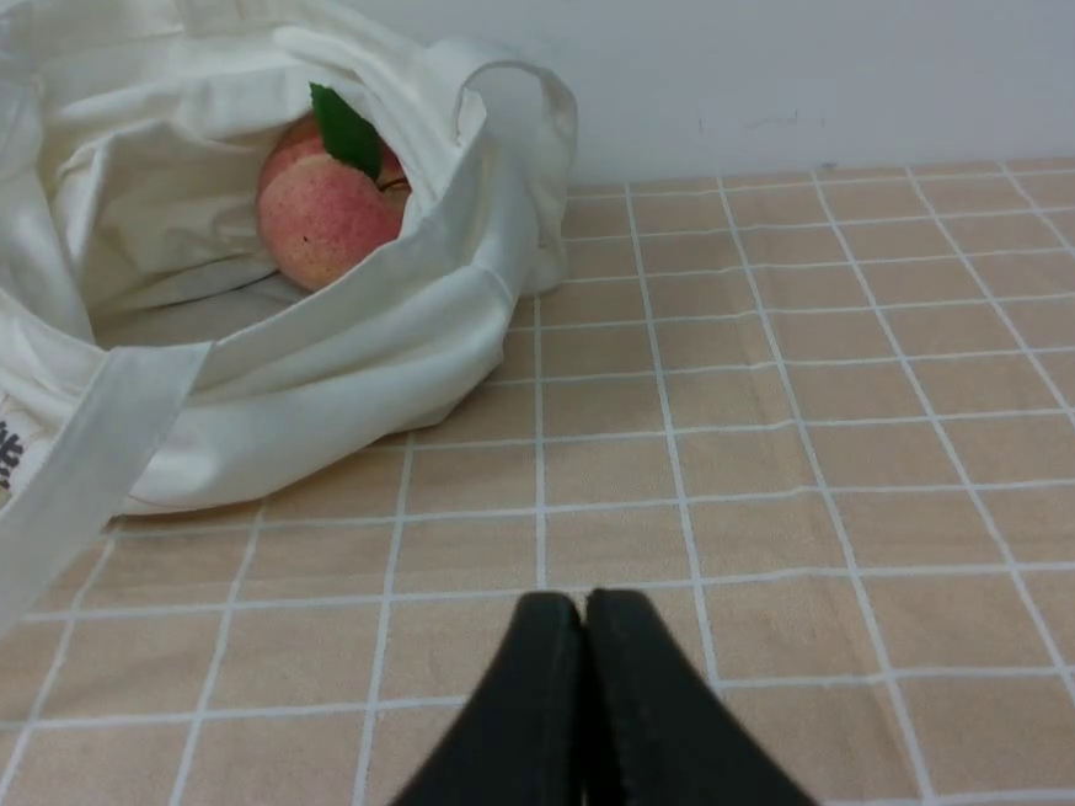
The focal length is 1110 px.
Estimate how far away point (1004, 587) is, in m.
0.347
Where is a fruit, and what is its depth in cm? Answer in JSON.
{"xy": [332, 177], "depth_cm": 47.2}
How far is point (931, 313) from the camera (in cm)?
48.3
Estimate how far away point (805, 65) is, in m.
0.575
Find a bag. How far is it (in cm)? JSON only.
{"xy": [191, 384], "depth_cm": 33.3}
